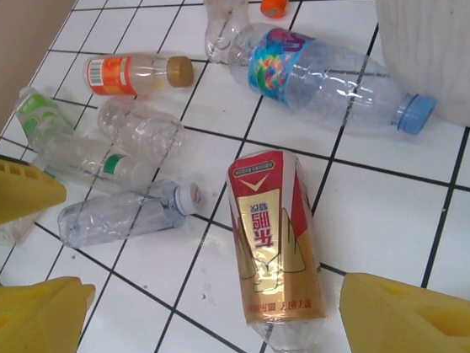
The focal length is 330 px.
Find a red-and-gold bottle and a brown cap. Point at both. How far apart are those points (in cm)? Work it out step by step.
Red-and-gold bottle: pixel (272, 247), depth ≈ 25.8 cm
Brown cap: pixel (180, 72), depth ≈ 42.3 cm
Offset in the image plane ≈ 20.2 cm
Depth offset = 42.3 − 25.8 = 16.5 cm
Distance = √(offset in the image plane² + depth offset²) = √(20.2² + 16.5²) = 26.1 cm
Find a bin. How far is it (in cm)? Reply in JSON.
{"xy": [432, 33], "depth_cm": 21.4}
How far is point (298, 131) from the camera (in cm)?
35.5
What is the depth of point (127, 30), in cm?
57.0
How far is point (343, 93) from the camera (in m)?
0.299
